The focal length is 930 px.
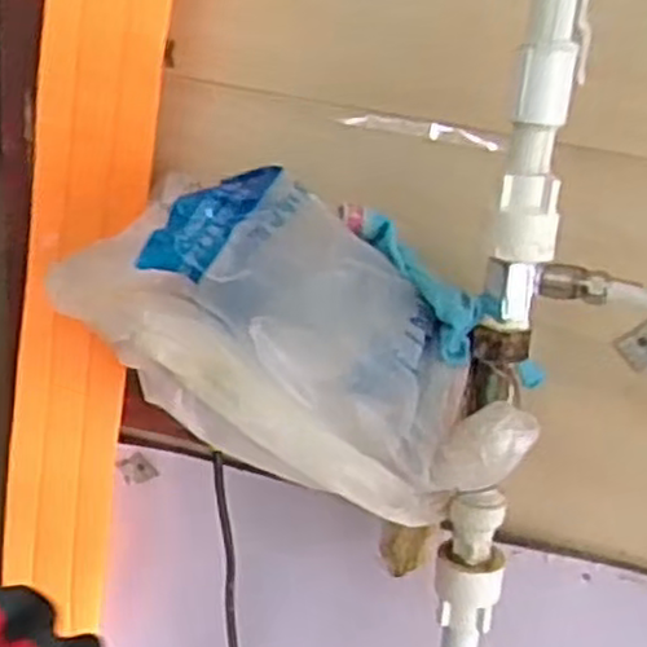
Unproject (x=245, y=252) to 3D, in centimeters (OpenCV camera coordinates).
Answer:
(-3.9, -3.5, 45.8)

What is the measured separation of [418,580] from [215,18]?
0.379 meters

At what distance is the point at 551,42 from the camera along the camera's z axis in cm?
42.9

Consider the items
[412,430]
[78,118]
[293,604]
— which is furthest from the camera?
[293,604]

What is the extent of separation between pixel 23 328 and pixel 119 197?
0.104m

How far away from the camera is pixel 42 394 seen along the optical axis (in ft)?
1.914

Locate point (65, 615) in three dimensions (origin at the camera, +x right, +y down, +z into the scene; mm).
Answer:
(-181, 205, 641)

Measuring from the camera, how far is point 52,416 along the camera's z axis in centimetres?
58.9

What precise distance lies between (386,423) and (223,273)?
112 mm

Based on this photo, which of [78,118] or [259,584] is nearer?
[78,118]

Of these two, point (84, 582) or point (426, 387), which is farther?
point (84, 582)

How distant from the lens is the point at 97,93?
0.526 metres

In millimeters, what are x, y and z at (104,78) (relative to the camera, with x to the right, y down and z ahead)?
(-123, -137, 521)

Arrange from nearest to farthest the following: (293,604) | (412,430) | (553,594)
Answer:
(412,430) → (553,594) → (293,604)

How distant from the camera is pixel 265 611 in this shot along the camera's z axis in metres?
0.714

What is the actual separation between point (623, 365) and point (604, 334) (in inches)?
0.85

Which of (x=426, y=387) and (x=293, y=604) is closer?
(x=426, y=387)

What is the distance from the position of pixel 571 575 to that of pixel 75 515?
0.327m

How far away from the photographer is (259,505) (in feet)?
2.275

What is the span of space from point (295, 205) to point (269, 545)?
323 mm

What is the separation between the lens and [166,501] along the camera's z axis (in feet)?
2.133

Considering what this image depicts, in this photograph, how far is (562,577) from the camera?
0.593 m

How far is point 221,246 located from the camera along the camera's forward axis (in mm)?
460
